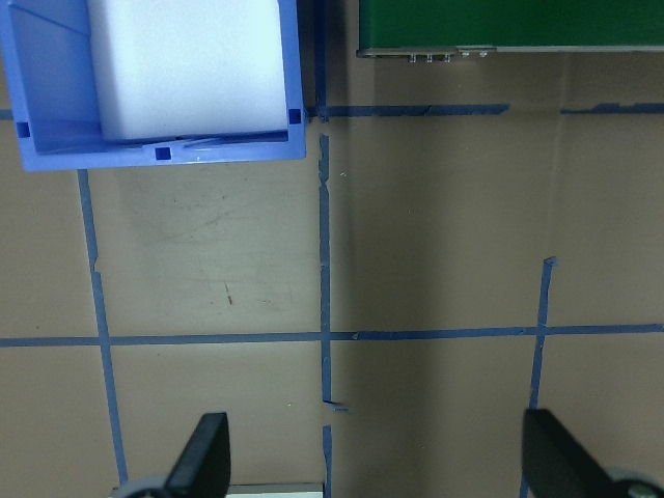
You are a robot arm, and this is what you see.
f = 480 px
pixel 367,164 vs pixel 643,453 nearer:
Pixel 367,164
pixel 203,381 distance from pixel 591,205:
45.6 centimeters
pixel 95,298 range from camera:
51.0 centimeters
